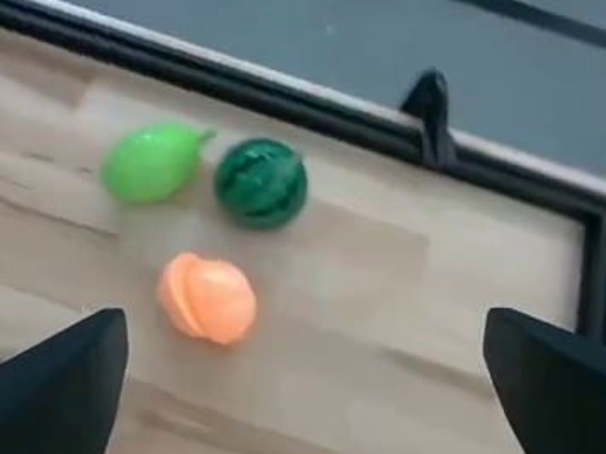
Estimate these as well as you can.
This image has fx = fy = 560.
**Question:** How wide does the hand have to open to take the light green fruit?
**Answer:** about 4.7 cm

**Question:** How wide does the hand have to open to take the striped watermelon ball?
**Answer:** about 5.9 cm

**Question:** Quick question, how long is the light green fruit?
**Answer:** about 6.7 cm

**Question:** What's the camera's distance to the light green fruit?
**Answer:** about 35.8 cm

